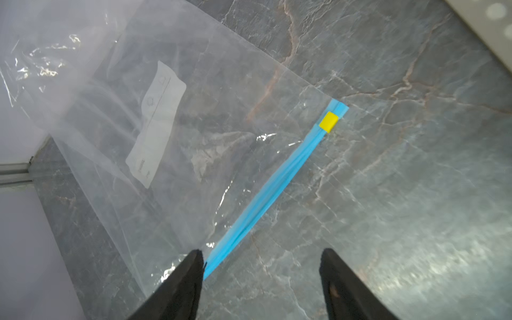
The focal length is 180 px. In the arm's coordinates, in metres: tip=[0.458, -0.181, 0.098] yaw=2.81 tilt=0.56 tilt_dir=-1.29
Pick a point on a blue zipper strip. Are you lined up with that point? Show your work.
Blue zipper strip: at (274, 186)
Going straight down, the gripper lands at: (287, 212)
Offset right in the image ≈ -0.010 m
Offset up in the image ≈ 0.024 m
Image right, in the arm's axes = (cos(yaw), sin(yaw)) = (cos(2.81), sin(2.81)) = (-0.946, 0.326)
Image up, in the arm's axes = (-sin(yaw), cos(yaw)) = (-0.326, -0.946)
Move = offset right * image right + offset up * image up = -0.010 * (-0.946, 0.326) + 0.024 * (-0.326, -0.946) = (0.002, -0.026) m
Target = tip + move = (0.458, -0.181) + (0.002, -0.026) = (0.460, -0.207) m
Distance to move = sqrt(0.002^2 + (-0.026)^2) = 0.026 m
Lined up (within 0.02 m)? 0.026 >= 0.02, so no
